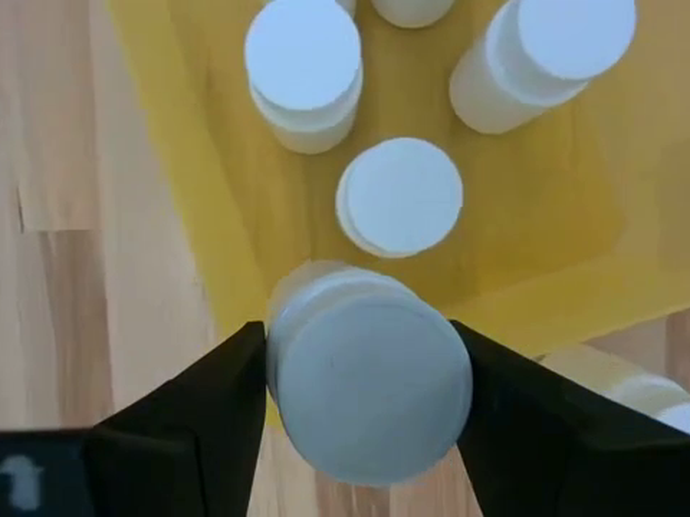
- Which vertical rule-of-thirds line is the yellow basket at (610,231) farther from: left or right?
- Left.
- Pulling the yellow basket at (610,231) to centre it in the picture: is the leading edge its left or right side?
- Left.
